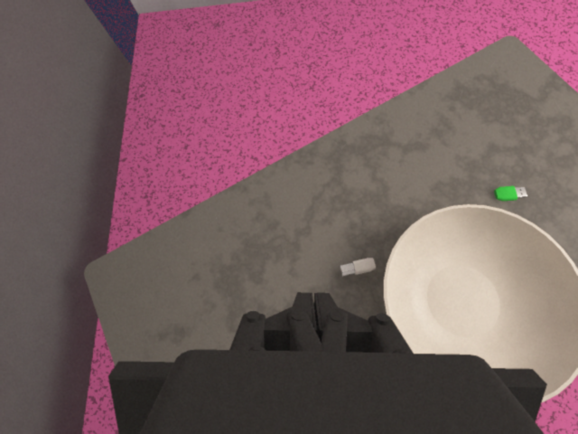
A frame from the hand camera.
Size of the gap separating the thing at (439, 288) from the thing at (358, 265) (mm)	21 millimetres
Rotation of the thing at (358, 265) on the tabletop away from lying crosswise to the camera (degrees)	12 degrees
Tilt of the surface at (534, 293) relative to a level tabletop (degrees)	38 degrees
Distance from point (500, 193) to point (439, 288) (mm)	142 millimetres
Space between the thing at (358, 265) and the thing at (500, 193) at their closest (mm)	171 millimetres
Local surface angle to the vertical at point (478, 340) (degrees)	84 degrees
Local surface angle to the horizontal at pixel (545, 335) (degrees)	42 degrees
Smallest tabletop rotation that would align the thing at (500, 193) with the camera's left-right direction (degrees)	3 degrees
